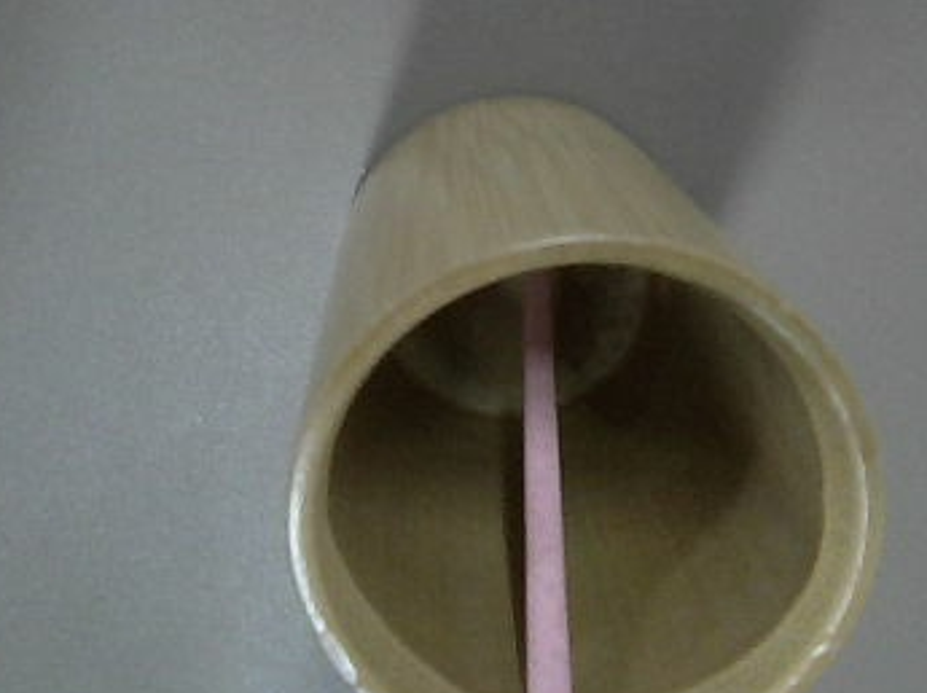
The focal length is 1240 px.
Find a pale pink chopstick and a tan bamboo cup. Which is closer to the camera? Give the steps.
Pale pink chopstick: pixel (546, 551), depth: about 18.5 cm
Tan bamboo cup: pixel (718, 455), depth: about 21.9 cm
Compare the depths: 18.5 < 21.9
Answer: pale pink chopstick
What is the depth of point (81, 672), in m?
0.313
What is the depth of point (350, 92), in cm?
27.7
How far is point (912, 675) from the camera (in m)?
0.317
